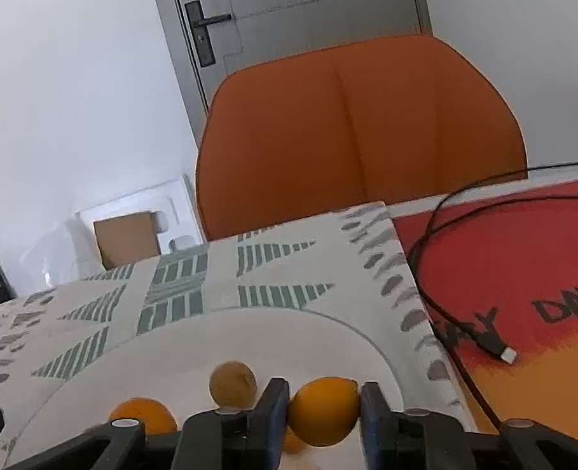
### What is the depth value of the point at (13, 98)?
150.7 cm

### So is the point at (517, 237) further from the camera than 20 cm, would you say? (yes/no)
yes

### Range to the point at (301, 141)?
68.5 cm

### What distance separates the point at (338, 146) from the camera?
70.1 cm

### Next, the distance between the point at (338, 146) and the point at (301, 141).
5.7 cm

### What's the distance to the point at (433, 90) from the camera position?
66.1 cm

